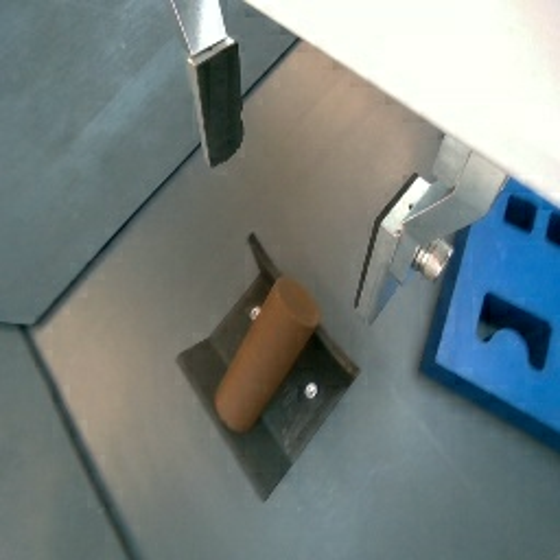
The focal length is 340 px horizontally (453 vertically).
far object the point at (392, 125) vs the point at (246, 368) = the point at (392, 125)
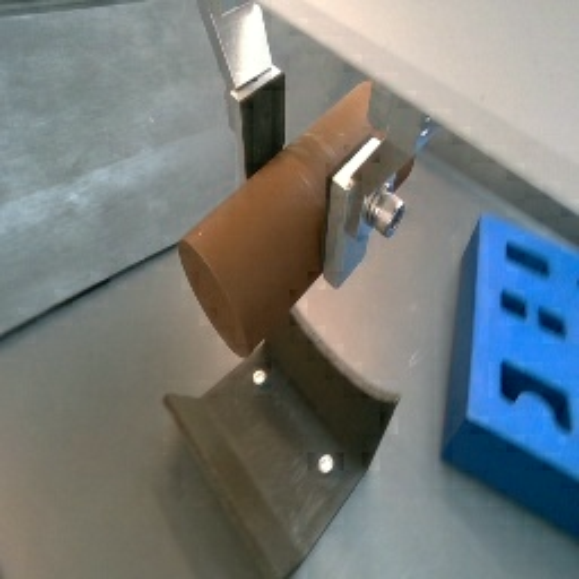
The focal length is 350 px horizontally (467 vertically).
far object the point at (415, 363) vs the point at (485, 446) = the point at (415, 363)
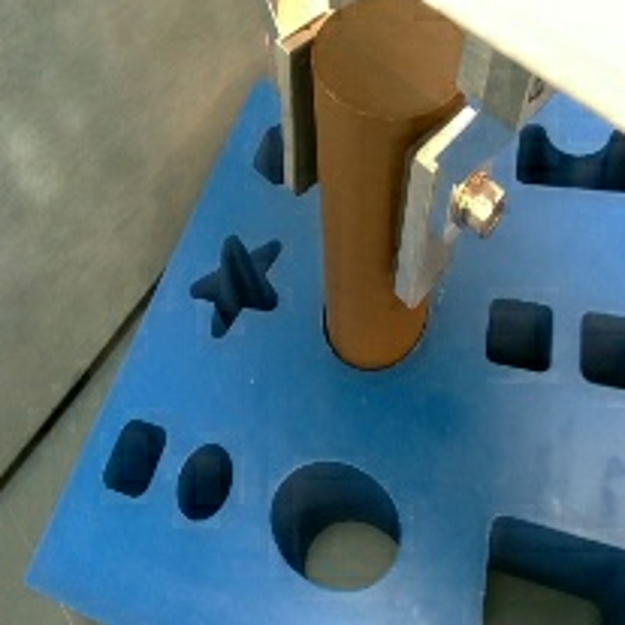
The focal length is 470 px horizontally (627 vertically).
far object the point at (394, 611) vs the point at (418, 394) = the point at (418, 394)
